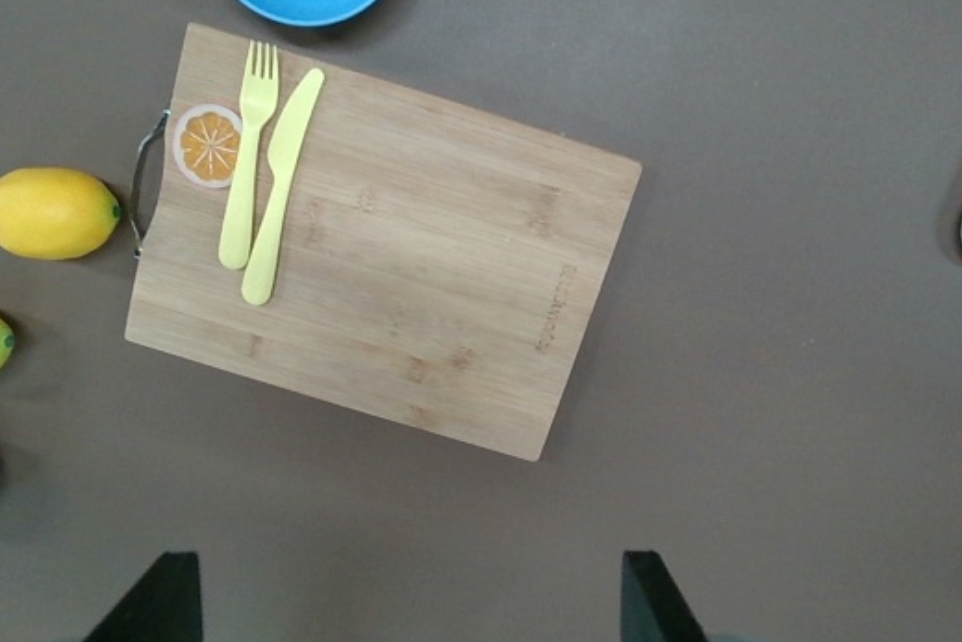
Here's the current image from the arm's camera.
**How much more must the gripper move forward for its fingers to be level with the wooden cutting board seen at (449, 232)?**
0.359 metres

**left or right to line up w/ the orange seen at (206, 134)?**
left

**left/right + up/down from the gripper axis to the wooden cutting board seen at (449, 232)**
0.003 metres to the right, then 0.076 metres up

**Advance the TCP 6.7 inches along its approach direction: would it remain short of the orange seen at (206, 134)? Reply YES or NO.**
YES

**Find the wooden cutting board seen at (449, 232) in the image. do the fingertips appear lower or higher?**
lower

